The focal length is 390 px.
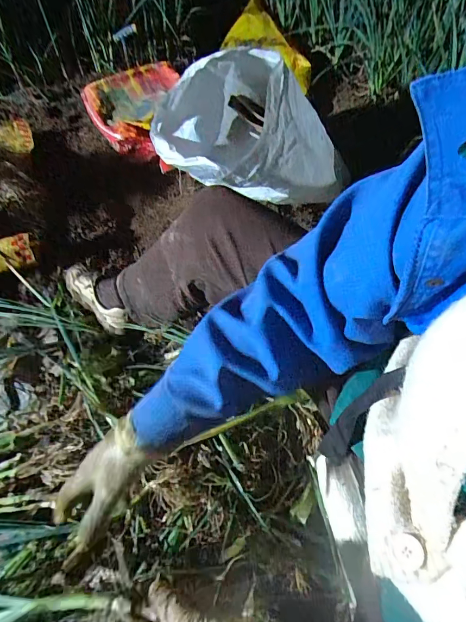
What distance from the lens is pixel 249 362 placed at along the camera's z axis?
411 mm

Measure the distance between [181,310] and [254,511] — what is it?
345 mm

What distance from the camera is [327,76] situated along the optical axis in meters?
1.69

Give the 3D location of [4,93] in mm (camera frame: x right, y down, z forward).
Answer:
(-972, -926, 1678)

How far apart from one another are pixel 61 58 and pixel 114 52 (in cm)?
24.6

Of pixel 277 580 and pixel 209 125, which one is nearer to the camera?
pixel 277 580

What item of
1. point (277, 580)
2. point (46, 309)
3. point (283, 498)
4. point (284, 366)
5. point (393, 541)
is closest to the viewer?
point (393, 541)

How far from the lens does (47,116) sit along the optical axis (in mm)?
1627

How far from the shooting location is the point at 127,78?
1376 millimetres

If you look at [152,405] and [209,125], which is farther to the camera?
[209,125]

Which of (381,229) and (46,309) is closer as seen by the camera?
(381,229)

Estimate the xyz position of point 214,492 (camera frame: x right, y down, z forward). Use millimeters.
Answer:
(-30, 291, 632)

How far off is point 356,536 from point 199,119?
3.429 ft

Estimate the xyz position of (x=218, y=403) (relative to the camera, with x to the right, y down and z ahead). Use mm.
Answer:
(-16, 96, 410)

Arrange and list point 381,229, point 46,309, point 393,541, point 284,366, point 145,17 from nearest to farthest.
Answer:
point 393,541 < point 381,229 < point 284,366 < point 46,309 < point 145,17

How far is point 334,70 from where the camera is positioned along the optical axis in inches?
68.97

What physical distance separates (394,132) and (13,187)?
1207 millimetres

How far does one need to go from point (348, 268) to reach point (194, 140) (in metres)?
0.96

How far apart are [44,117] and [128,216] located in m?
0.82

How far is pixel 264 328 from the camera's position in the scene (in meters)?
0.40

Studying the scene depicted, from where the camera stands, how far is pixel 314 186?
1.06 m

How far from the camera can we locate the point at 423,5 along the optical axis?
4.423ft

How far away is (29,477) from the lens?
644 millimetres
